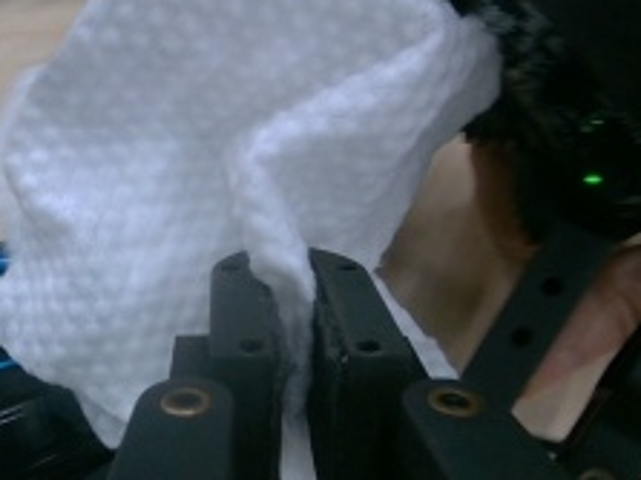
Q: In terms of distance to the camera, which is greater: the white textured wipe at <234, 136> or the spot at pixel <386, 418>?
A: the white textured wipe at <234, 136>
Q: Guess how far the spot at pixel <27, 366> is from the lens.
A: around 8.9 cm
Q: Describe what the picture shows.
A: A black gripper pinches a white, dimpled cloth or paper wipe, with dark equipment, a small green light and part of a hand on the right.
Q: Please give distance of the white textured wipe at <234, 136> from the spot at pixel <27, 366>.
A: around 5.1 cm
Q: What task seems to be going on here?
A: The gripper seems to be holding or handling a soft sheet of material between its jaws.
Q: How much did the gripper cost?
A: The photo can't tell.
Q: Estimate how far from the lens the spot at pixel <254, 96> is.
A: around 10.5 cm
